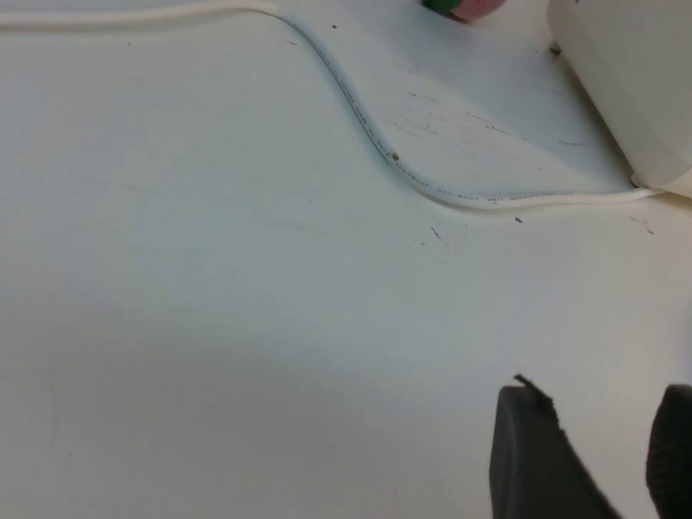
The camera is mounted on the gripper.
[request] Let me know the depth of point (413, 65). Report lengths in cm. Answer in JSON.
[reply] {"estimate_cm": 42.8}
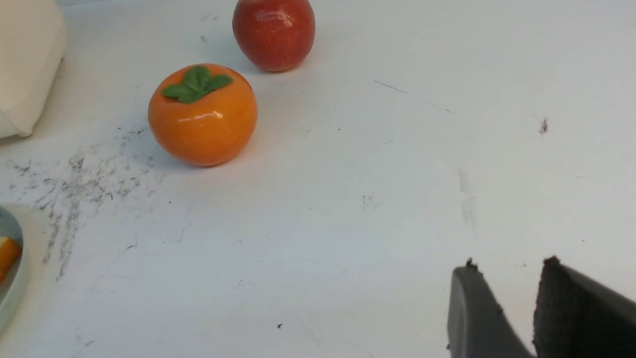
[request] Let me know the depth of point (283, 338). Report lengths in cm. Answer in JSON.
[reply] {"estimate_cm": 25.2}
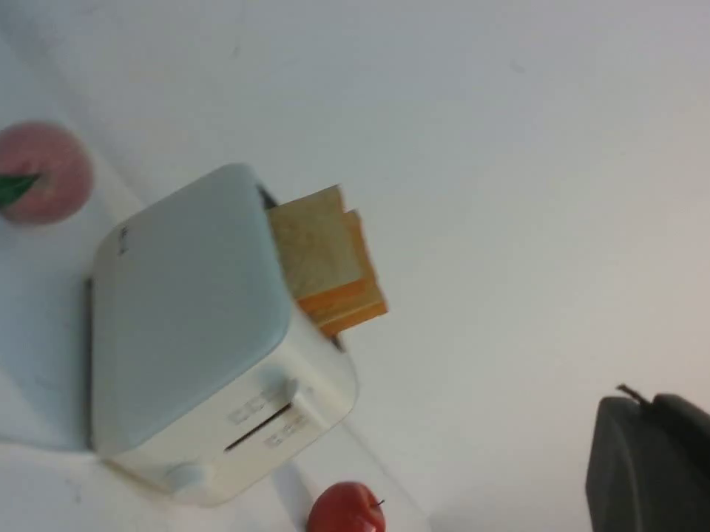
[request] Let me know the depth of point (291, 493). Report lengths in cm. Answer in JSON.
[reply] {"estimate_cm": 71.2}
